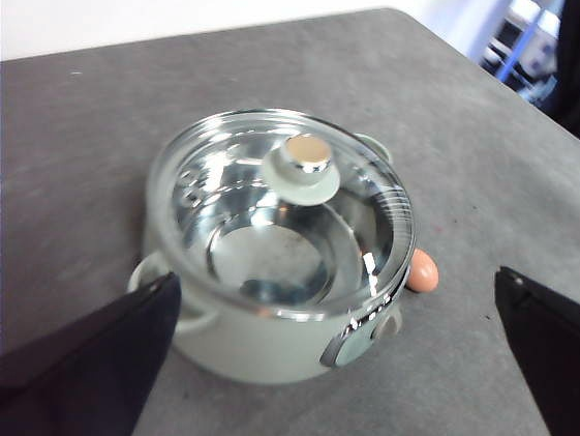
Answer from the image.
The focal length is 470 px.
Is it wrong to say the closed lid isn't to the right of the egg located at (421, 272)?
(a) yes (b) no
(b)
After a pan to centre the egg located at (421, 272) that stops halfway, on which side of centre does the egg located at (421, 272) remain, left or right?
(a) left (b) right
(b)
